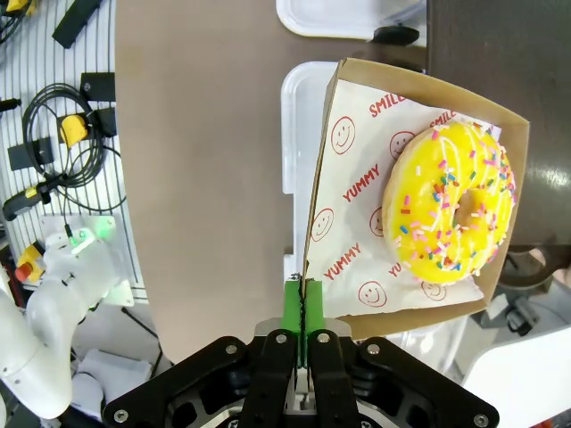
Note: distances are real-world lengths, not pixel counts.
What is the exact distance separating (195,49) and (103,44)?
0.293 meters

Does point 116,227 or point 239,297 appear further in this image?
point 116,227

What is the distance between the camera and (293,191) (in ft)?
1.477

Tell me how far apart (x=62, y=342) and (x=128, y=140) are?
0.377m

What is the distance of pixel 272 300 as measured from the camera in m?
0.551

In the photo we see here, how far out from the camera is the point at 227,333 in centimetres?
58.2

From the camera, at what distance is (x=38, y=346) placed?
393 mm

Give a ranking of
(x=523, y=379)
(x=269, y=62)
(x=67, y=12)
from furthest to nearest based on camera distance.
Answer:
1. (x=523, y=379)
2. (x=67, y=12)
3. (x=269, y=62)

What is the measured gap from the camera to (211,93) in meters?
0.421

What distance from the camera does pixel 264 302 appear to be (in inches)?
21.79

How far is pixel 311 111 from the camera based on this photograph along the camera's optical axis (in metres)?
0.423

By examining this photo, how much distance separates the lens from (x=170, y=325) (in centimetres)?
57.8

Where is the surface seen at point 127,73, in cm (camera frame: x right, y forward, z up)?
(-23.6, 40.4, 22.2)

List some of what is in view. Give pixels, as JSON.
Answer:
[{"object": "yellow sprinkled donut", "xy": [451, 206]}, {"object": "brown cardboard box", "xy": [357, 267]}, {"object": "dark serving tray", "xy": [500, 53]}]

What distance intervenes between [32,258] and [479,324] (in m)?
1.712

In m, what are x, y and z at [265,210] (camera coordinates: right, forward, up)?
(-0.031, 0.488, 0.017)

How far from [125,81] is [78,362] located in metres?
2.292

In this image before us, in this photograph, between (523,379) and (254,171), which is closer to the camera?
(254,171)
